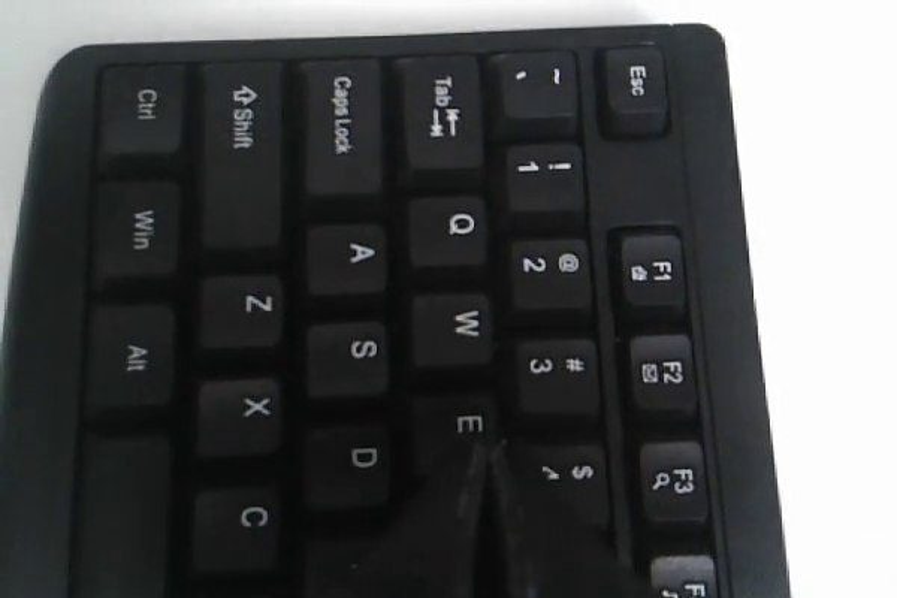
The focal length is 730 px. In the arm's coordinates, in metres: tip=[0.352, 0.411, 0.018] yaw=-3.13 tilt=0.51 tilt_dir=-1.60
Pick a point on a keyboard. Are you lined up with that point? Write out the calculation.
Keyboard: pixel (314, 265)
Spot straight below the gripper: (484, 529)
Offset right in the picture ≈ -0.032 m
Offset up in the picture ≈ 0.047 m
Picture right, in the arm's axes = (cos(yaw), sin(yaw)) = (cos(-3.13), sin(-3.13)) = (-1.000, -0.012)
Picture up, in the arm's axes = (-sin(yaw), cos(yaw)) = (0.012, -1.000)
Move = offset right × picture right + offset up × picture up = -0.032 × (-1.000, -0.012) + 0.047 × (0.012, -1.000) = (0.033, -0.047) m
Target = tip + move = (0.352, 0.411) + (0.033, -0.047) = (0.385, 0.364) m
Distance to move = √(0.033² + (-0.047)²) = 0.057 m
Lined up (within 0.02 m)? 0.057 ≥ 0.02, so no
